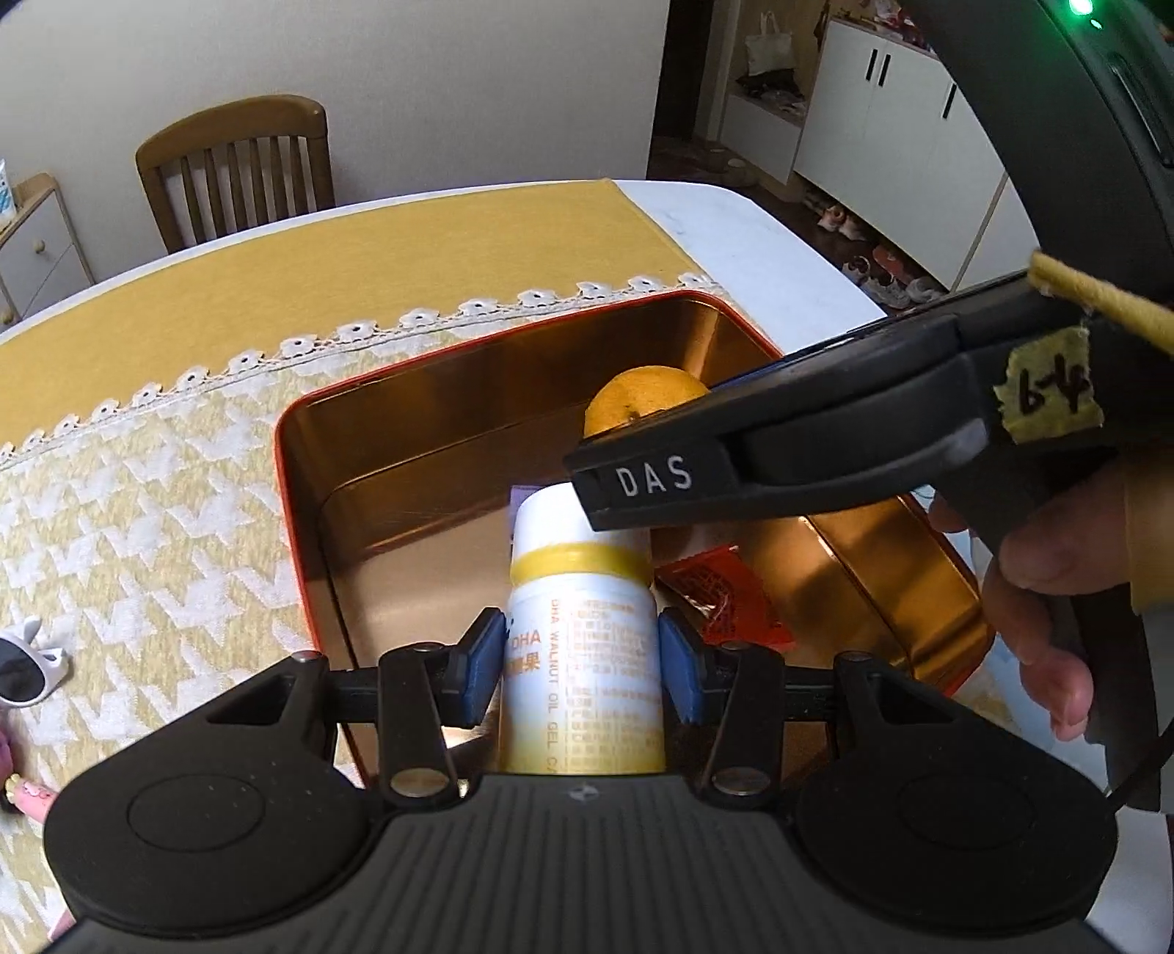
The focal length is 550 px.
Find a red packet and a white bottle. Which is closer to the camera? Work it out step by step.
Red packet: pixel (711, 581), depth ≈ 18.3 cm
White bottle: pixel (580, 677), depth ≈ 12.0 cm
Comparison: 12.0 < 18.3
Answer: white bottle
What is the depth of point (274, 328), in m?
0.287
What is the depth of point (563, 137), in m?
1.009
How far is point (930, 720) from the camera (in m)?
0.069
